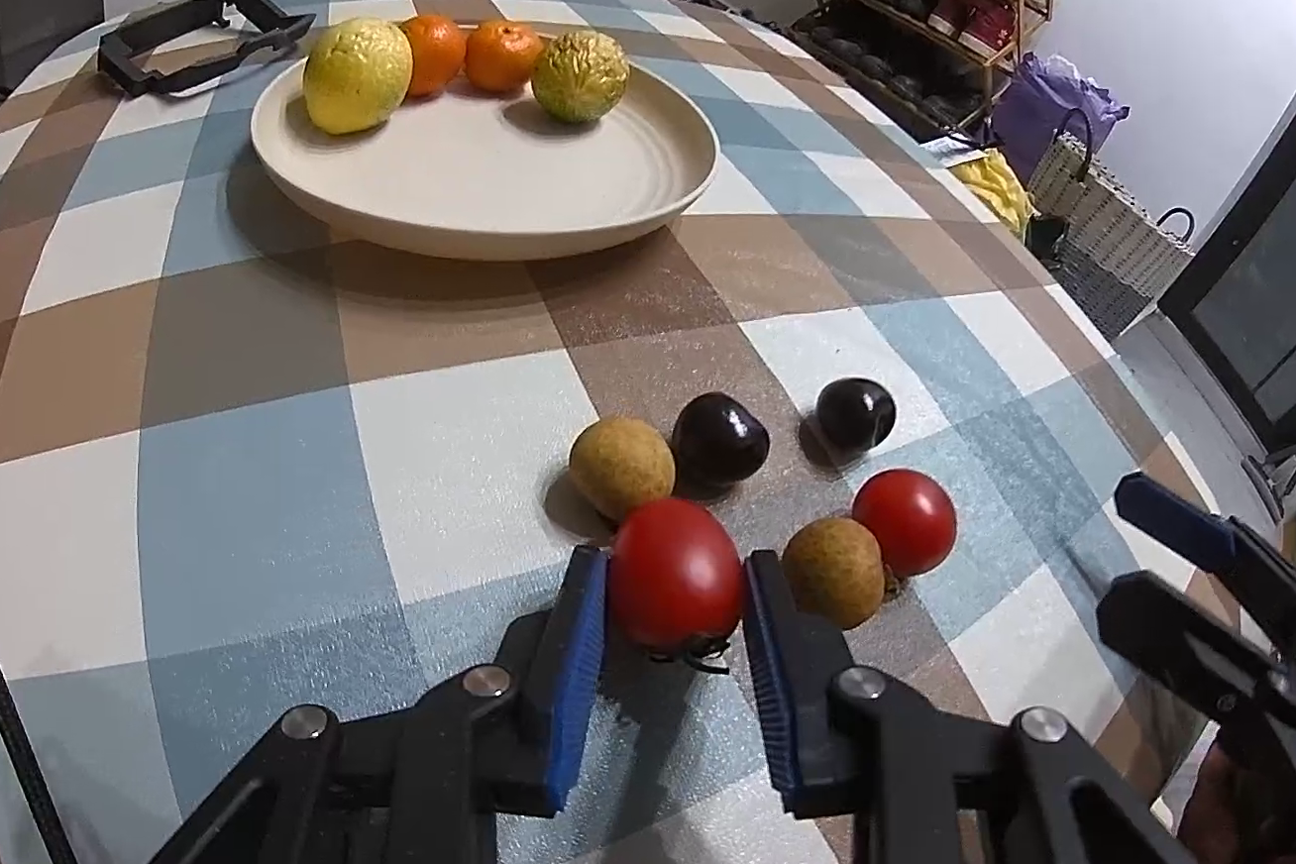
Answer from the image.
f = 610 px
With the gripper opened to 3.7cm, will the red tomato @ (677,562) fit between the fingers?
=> yes
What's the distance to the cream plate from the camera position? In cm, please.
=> 22.0
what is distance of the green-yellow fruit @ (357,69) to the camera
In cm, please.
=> 18.7
